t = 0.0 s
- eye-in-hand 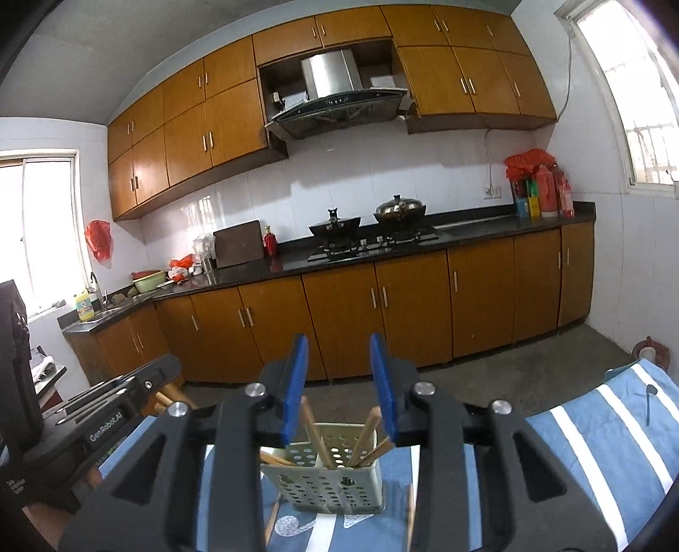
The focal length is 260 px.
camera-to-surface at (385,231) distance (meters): 1.57
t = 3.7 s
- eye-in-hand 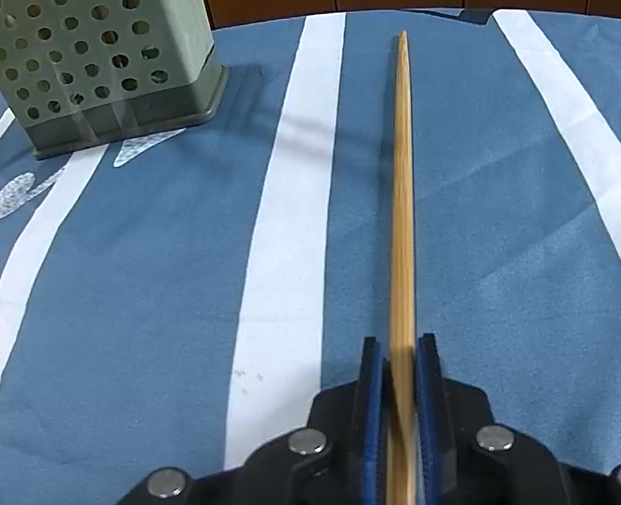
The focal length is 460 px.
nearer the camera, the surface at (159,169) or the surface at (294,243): surface at (294,243)
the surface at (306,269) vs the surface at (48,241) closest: surface at (306,269)
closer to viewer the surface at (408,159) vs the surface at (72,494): surface at (72,494)
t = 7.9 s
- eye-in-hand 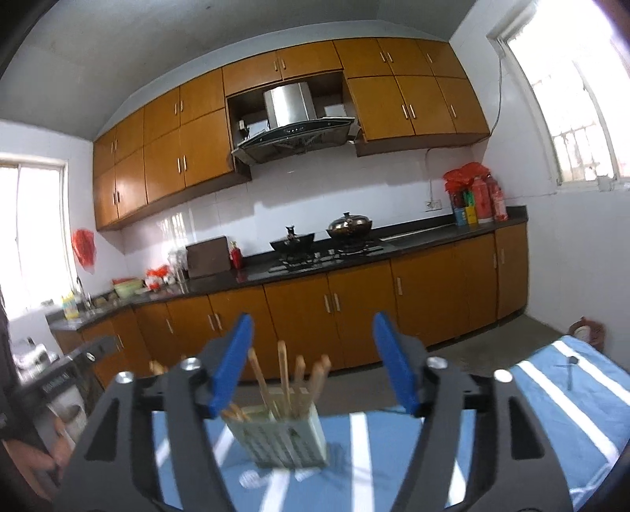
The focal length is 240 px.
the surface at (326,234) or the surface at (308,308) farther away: surface at (326,234)
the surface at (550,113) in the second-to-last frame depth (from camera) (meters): 0.19
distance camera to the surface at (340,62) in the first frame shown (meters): 1.25
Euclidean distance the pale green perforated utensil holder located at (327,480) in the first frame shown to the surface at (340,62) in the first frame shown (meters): 1.89
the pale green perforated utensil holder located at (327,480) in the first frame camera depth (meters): 0.21
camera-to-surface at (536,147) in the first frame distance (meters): 1.47
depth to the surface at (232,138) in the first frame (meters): 1.38
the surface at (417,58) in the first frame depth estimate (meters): 1.14
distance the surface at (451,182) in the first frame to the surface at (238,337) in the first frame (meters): 1.77
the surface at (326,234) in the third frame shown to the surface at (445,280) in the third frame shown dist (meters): 0.98
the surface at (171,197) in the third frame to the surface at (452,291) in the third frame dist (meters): 2.16
